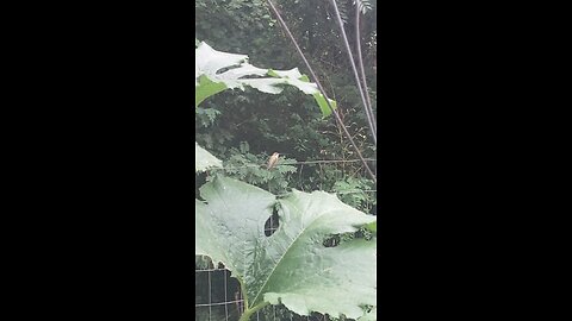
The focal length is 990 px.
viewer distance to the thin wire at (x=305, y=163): 190.6 inches
